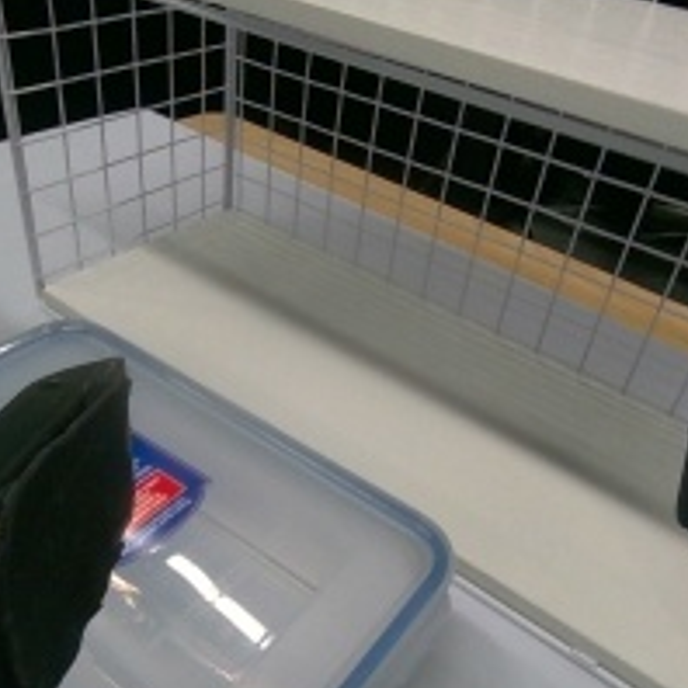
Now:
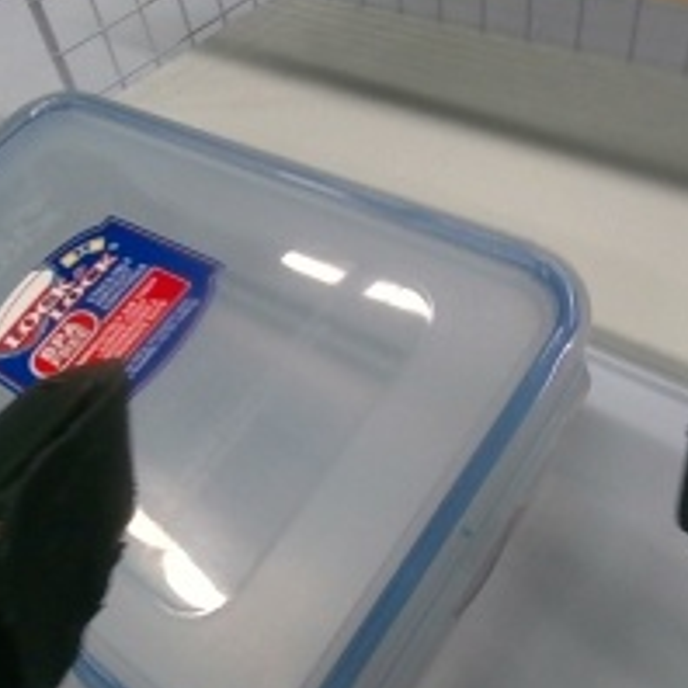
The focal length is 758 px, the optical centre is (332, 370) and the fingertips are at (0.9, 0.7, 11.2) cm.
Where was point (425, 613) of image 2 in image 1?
out of view
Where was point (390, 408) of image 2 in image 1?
[316, 611]
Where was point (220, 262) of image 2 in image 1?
[209, 478]
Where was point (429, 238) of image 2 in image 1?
[349, 487]
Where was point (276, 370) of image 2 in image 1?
[239, 568]
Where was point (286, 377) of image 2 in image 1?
[246, 574]
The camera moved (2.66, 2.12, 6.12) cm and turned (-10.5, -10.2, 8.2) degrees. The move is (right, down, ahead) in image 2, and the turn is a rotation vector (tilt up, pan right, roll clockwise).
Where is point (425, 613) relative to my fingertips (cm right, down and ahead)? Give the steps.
Same point in image 1: out of view, so can't triangulate
Estimated depth ~ 13.6 cm
Right of the camera = (x - centre x) * depth / focal length = (425 - 332) * 13.6 / 758 = 1.7 cm
Down from the camera = (y - centre y) * depth / focal length = (613 - 370) * 13.6 / 758 = 4.4 cm
Offset = (right, down, depth) - fingertips = (1.7, 4.4, 13.6) - (0.9, 0.7, 11.2) = (0.8, 3.7, 2.4) cm
Would the fingertips close on that exact spot? no
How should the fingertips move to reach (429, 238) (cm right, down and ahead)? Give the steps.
Same point in image 1: (349, 487)
Lens distortion: small
With the camera's turn undone = (349, 487) rotated by (10.5, 10.2, -8.2) degrees = (492, 335)
Disparity in y = 335 - 238 = 97 px
Pixels from centre = 335 - 370 = -35 px
Depth = (focal length * move down - pixels from centre * move ahead) / disparity = (758 * 2.12 - (-35) * 6.12) / 97 = (1606.96 - (-214.2)) / 97 = 1821.16 / 97 = 18.8 cm
Right of the camera = (x - centre x) * depth / focal length = (429 - 332) * 18.8 / 758 = 2.4 cm
Down from the camera = (y - centre y) * depth / focal length = (238 - 370) * 18.8 / 758 = -3.3 cm
Offset = (right, down, depth) - fingertips = (2.4, -3.3, 18.8) - (0.9, 0.7, 11.2) = (1.5, -4.0, 7.6) cm
Would the fingertips close on that exact spot? no
